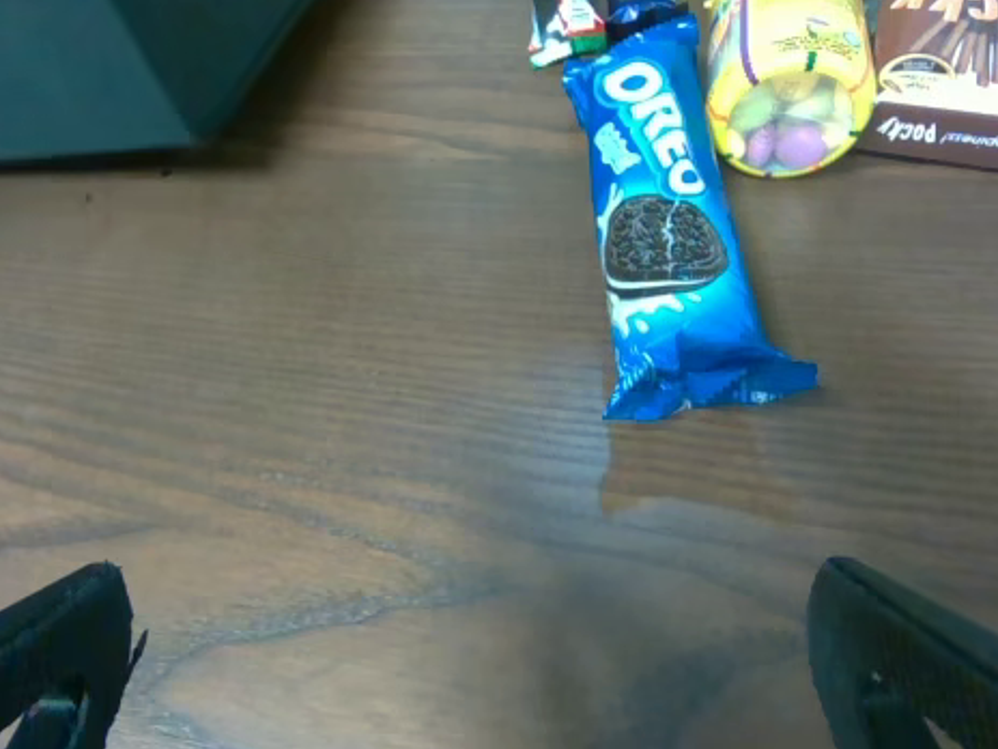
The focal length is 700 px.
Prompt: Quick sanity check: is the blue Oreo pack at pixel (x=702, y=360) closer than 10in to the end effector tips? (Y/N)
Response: Y

